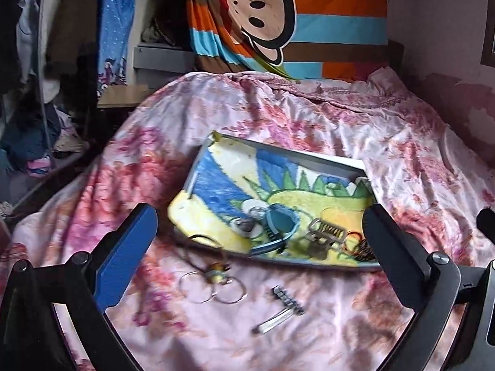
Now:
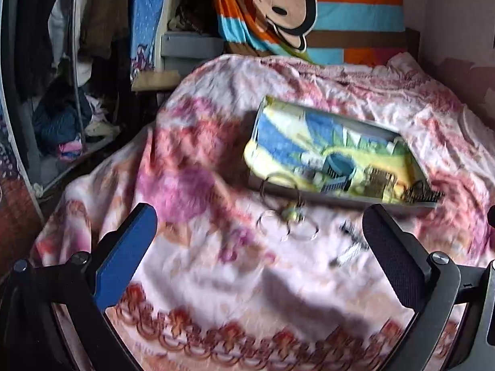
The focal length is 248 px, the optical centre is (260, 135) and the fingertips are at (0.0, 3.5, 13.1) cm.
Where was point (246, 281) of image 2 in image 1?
[157, 345]
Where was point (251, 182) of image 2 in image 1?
[178, 239]
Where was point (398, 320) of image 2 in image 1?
out of view
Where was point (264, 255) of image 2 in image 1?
[174, 324]
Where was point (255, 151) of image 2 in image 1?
[185, 203]
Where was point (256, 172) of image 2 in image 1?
[181, 229]
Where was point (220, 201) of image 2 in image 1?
[143, 258]
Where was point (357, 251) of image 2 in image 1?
[286, 317]
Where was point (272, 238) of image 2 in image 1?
[193, 300]
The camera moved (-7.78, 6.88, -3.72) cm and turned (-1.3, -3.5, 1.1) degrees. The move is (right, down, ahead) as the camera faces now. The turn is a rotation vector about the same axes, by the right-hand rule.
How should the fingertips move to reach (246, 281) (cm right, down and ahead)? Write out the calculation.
Match in image 1: (157, 345)
Lens distortion: too large to triangulate
Depth by eye ≈ 21.8 cm
Right of the camera ≈ -1.4 cm
Down from the camera ≈ 14.6 cm
From the fingertips = (right, down, depth) - fingertips = (-1.4, 14.6, 21.8) - (0.0, 3.5, 13.1) = (-1.4, 11.1, 8.7) cm
Between the fingers? no
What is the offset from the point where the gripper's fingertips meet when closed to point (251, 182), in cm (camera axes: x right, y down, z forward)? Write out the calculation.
Match in image 1: (178, 239)
Lens distortion: too large to triangulate
Depth by eye ≈ 35.2 cm
Right of the camera = (x - centre x) * depth / focal length = (251 - 260) * 35.2 / 248 = -1.3 cm
Down from the camera = (y - centre y) * depth / focal length = (182 - 135) * 35.2 / 248 = 6.7 cm
From the fingertips = (right, down, depth) - fingertips = (-1.3, 6.7, 35.2) - (0.0, 3.5, 13.1) = (-1.3, 3.2, 22.1) cm
Between the fingers? no
